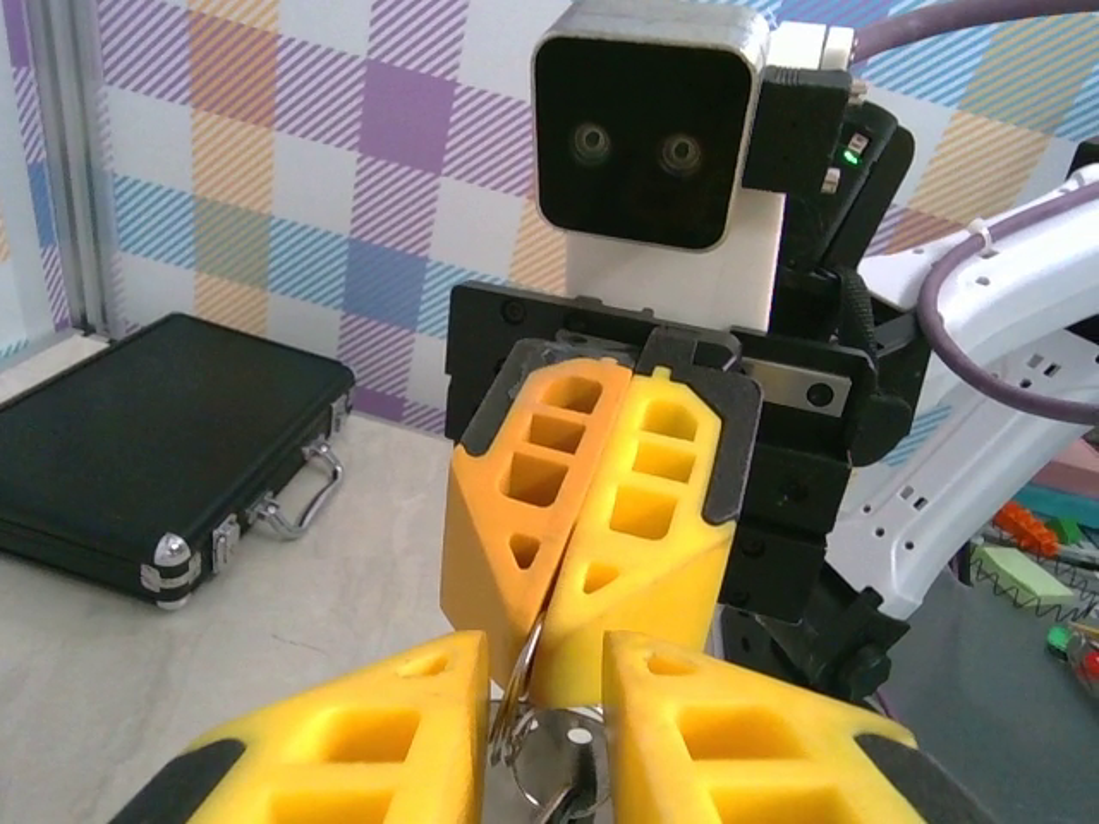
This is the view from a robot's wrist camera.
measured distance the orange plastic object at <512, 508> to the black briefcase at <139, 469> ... 47.7 cm
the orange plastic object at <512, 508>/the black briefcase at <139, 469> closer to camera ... the orange plastic object
